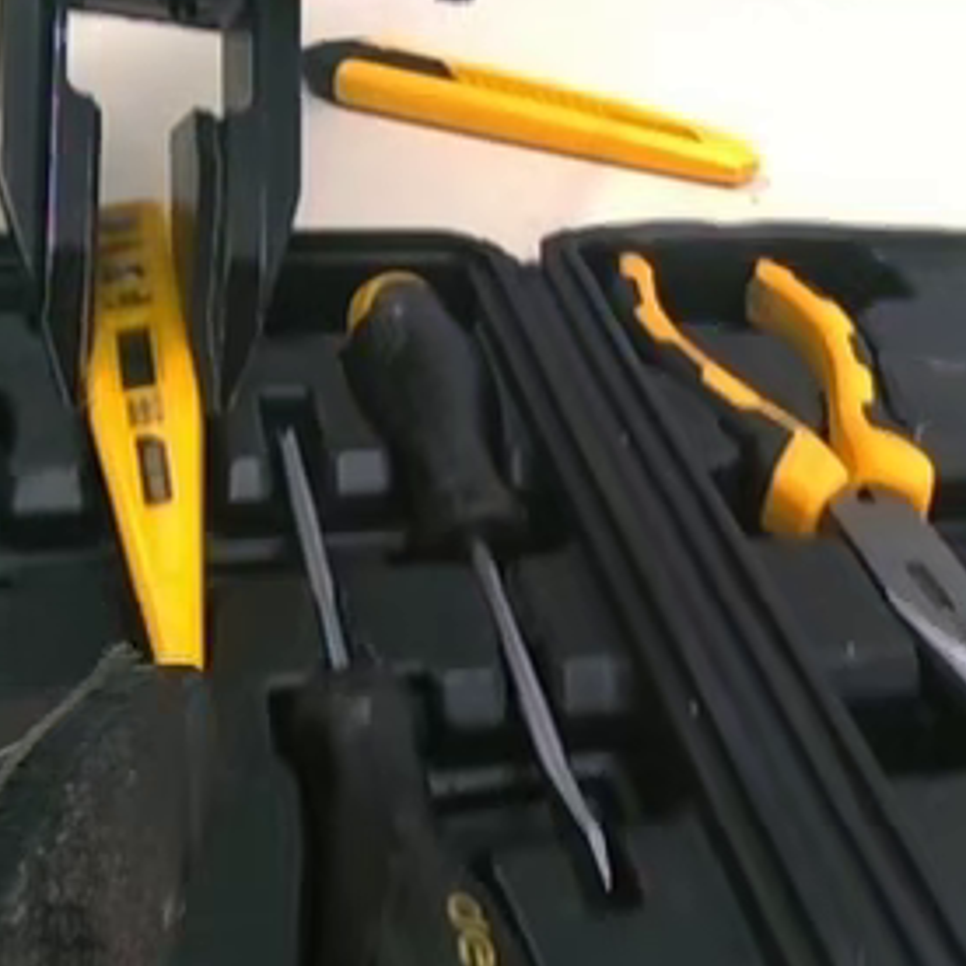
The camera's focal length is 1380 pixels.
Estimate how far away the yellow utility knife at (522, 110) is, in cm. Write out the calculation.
Physical span ≈ 13.6 cm
Edges: (329, 68), (759, 163)
Span in the image = √((759 - 329)² + (163 - 68)²) = 440 px
Depth = focal length · physical span / span in the image = 1380 · 13.6 / 440 = 42.7 cm
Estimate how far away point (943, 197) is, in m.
0.445
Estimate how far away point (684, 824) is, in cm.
19.5
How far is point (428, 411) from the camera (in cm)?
25.7
